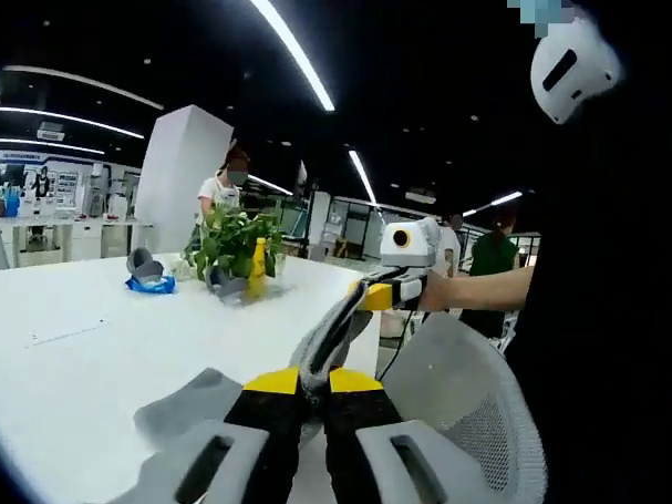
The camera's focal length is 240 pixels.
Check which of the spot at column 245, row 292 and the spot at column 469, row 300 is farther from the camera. the spot at column 245, row 292
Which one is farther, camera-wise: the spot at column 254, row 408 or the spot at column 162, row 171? the spot at column 162, row 171
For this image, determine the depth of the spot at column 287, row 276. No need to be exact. 4 ft
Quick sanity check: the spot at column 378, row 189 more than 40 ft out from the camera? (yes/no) no
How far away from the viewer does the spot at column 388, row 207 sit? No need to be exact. 18 ft
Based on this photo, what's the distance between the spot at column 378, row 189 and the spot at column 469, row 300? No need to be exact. 18 ft
